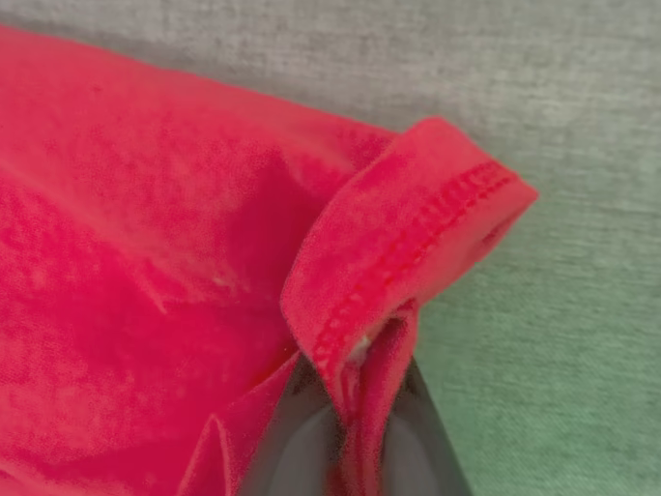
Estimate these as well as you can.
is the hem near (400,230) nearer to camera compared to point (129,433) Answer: Yes.
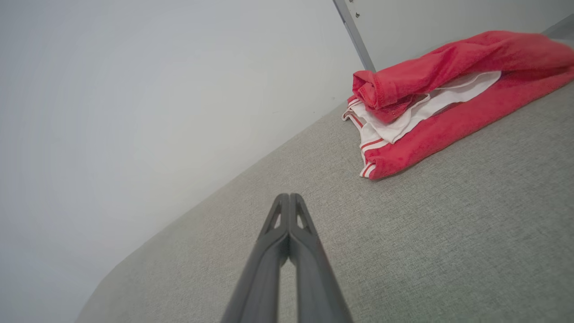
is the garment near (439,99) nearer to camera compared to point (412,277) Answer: No.
